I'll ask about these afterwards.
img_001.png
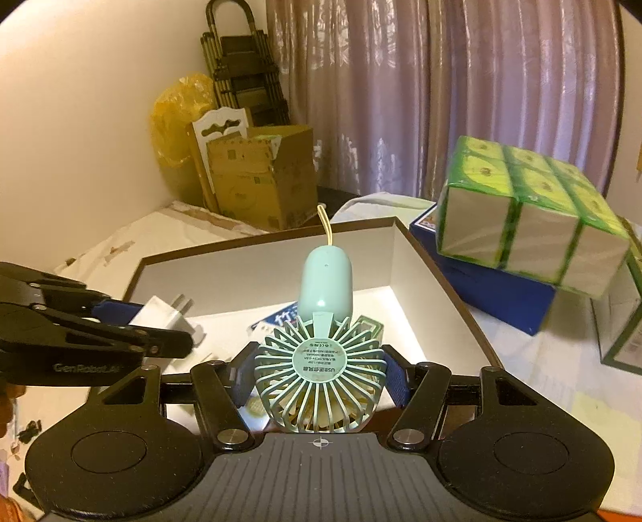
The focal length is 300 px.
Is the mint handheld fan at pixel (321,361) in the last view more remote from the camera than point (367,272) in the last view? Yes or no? No
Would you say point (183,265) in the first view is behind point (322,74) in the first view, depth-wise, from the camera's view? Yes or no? No
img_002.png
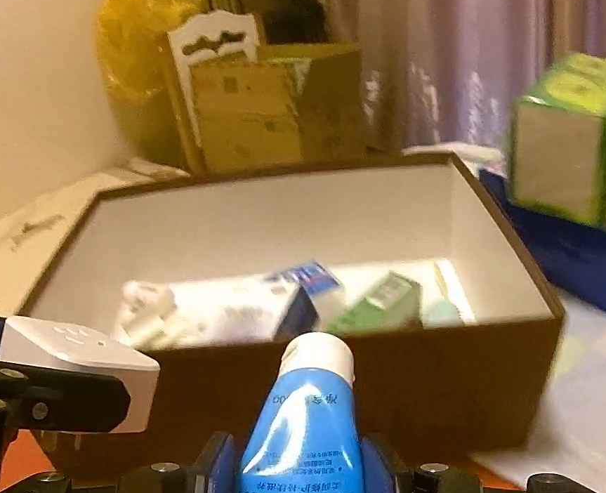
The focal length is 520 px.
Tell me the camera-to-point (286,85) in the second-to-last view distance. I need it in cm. 159.4 centimetres
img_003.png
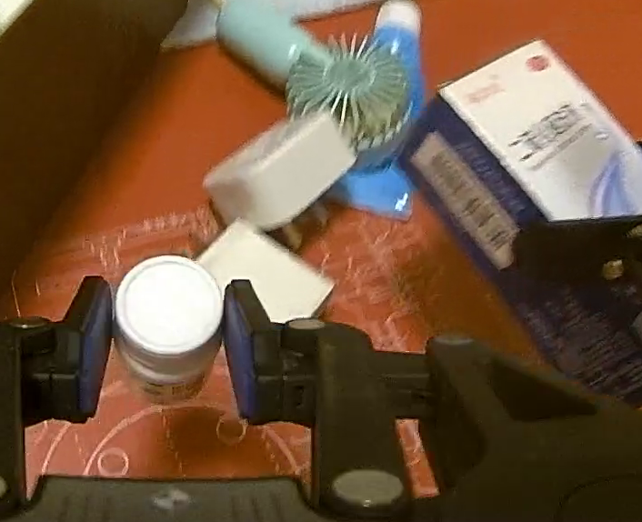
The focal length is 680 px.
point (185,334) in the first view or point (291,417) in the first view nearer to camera Point (291,417) in the first view
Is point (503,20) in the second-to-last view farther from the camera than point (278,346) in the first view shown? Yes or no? Yes
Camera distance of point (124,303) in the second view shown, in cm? 50.7 centimetres
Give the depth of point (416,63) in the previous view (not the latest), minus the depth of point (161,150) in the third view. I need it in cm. 139.4 centimetres
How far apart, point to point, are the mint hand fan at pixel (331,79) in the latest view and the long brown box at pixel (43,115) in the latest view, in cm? 14.2 centimetres
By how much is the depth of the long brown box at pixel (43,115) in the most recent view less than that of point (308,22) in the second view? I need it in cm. 170.3 centimetres
